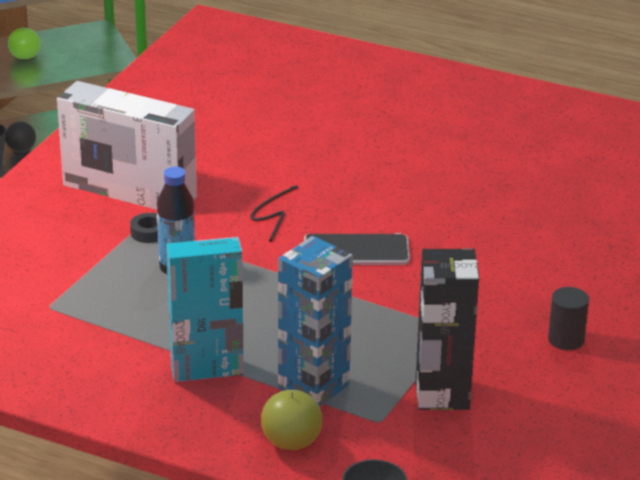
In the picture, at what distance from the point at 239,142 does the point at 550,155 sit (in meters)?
0.498

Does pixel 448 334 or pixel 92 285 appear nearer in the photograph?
pixel 448 334

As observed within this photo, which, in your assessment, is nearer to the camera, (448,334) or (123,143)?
(448,334)

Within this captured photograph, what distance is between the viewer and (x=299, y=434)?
95.64 inches

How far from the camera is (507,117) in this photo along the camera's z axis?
125.25 inches

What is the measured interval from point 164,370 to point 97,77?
4.948 feet

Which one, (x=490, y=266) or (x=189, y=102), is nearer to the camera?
(x=490, y=266)

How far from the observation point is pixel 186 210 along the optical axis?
2.731m

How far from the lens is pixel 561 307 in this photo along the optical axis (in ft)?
8.585

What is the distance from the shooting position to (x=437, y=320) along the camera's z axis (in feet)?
8.060

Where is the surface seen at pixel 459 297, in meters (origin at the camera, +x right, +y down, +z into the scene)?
(0.176, 0.073, 2.437)

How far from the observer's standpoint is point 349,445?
2.479 metres

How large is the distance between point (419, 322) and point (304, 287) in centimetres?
17.2

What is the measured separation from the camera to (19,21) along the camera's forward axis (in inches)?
183.96

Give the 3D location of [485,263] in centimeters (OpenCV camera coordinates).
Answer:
(24.2, 3.4, 282.6)

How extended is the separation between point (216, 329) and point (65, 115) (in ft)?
1.770

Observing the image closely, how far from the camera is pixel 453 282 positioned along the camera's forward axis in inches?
95.44
